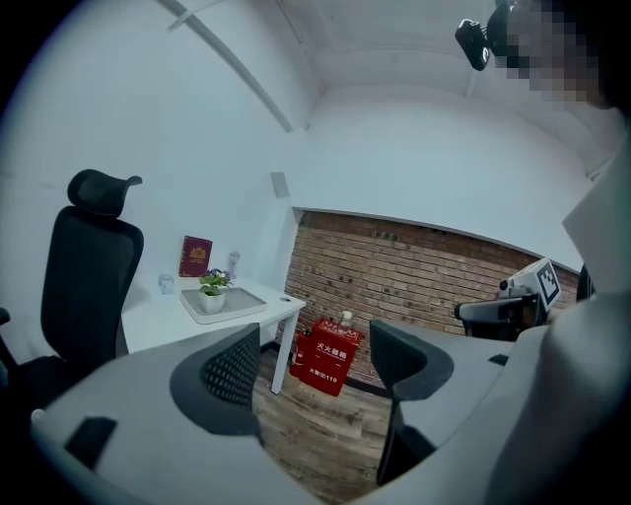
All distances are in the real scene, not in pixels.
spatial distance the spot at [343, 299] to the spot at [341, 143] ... 1333 mm
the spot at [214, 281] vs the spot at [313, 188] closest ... the spot at [214, 281]
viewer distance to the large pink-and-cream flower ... no large pink-and-cream flower in view
